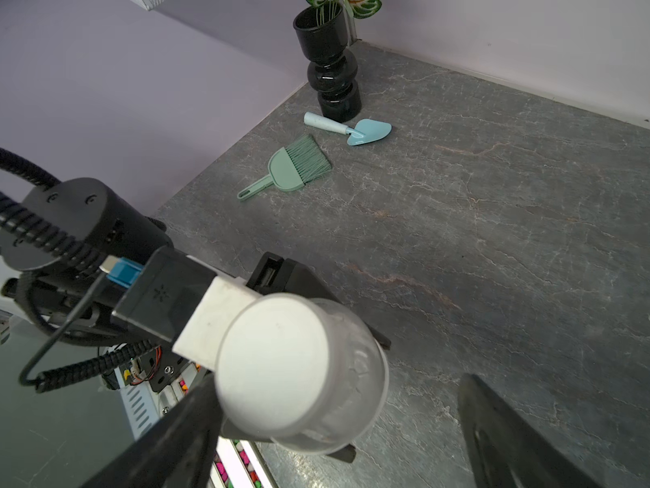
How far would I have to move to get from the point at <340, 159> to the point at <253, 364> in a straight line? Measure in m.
0.500 m
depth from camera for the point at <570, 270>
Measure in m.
0.341 m
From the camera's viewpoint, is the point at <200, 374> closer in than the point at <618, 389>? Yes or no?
No
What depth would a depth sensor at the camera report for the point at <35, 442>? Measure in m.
0.445 m
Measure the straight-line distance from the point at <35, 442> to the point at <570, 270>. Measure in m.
0.805 m
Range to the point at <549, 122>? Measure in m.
0.452 m
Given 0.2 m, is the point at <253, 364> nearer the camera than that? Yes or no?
Yes
